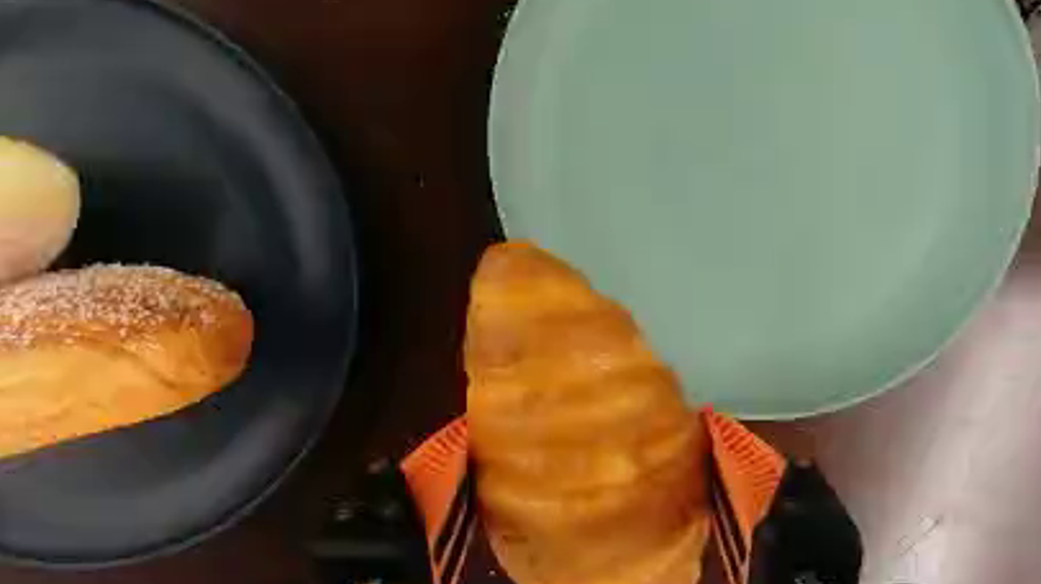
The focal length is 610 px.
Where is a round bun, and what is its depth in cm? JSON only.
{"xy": [47, 359], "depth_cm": 22.5}
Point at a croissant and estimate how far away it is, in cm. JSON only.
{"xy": [588, 444], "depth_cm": 14.9}
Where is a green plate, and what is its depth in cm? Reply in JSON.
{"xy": [765, 111], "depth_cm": 29.2}
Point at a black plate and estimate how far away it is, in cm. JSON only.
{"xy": [206, 180], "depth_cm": 28.1}
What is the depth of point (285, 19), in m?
0.28
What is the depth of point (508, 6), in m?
0.28
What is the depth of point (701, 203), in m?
0.29
